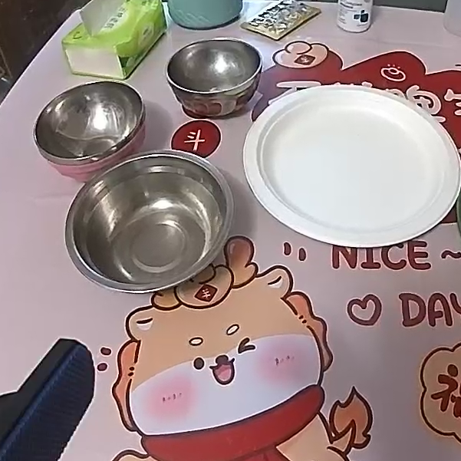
How far is the tissue box near (118, 27) from where the picture was taken in centimetres?
Answer: 58.1
Would the white plate near (348, 166) go between two walls 40 cm apart?
Answer: Yes.
